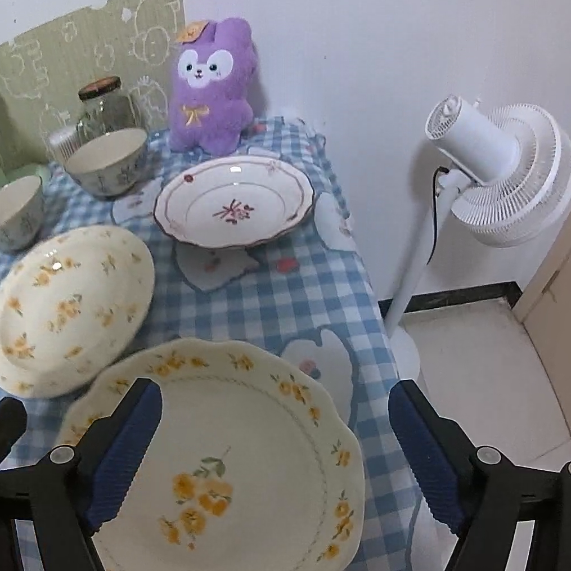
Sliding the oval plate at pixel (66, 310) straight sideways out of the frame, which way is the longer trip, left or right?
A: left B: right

B

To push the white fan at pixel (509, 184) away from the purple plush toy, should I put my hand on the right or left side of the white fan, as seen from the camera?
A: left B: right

A

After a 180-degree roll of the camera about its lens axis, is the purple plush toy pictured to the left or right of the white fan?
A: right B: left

A

